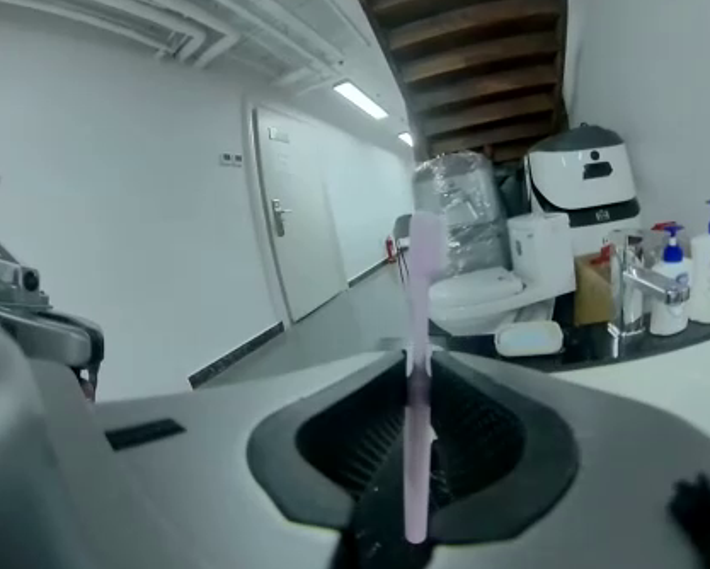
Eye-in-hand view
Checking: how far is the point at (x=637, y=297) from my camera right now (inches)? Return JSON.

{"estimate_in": 9.7}

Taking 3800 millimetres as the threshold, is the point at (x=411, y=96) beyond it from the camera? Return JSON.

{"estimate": false}

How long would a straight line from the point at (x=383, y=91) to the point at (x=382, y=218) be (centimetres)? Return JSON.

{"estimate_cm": 202.4}

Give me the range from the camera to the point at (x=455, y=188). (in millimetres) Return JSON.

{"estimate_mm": 1248}

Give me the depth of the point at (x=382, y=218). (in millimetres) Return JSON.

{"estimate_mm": 4200}

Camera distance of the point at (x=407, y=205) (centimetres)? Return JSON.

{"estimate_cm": 529.6}

